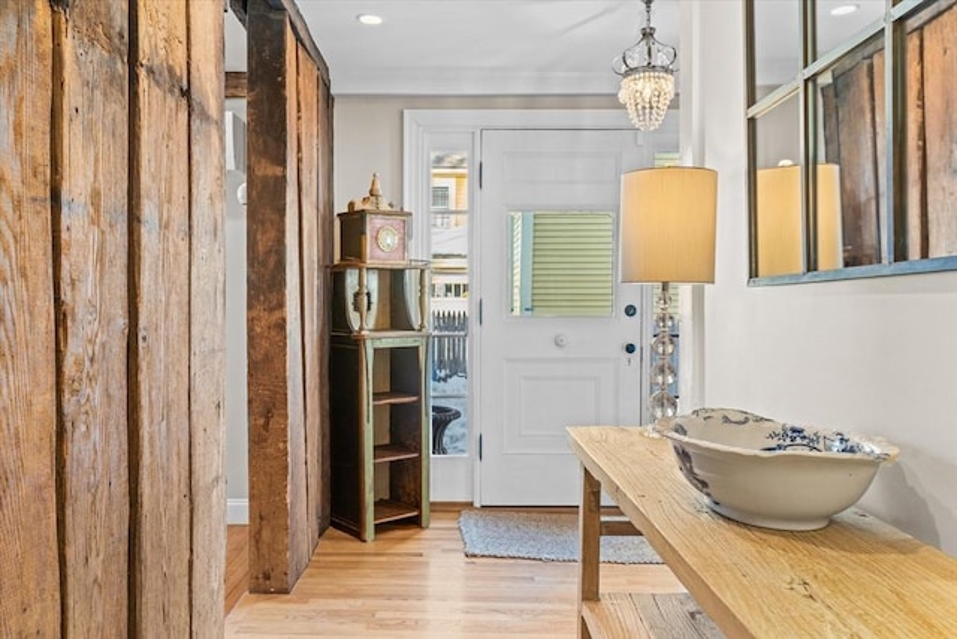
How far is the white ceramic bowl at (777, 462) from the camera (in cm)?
96.3
